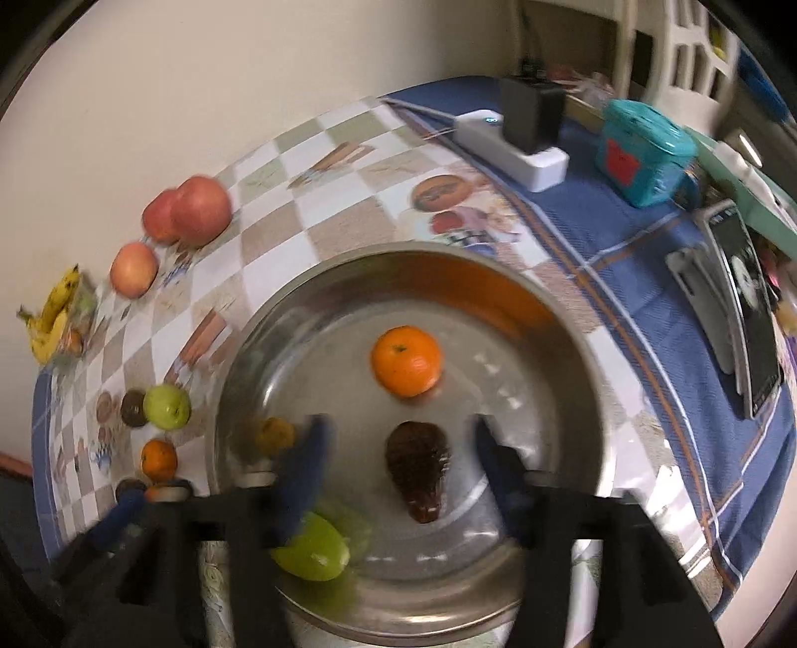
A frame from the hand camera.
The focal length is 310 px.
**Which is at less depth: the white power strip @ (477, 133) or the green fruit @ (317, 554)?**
The nearer one is the green fruit.

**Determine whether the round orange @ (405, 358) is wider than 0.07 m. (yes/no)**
no

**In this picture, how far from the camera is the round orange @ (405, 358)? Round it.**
It's roughly 16 cm from the lens.

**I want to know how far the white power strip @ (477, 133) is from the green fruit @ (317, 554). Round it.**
Just about 35 cm.

